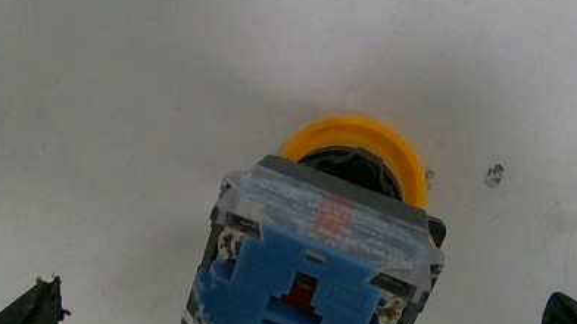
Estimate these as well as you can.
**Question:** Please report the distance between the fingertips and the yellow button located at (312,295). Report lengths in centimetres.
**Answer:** 1.4 cm

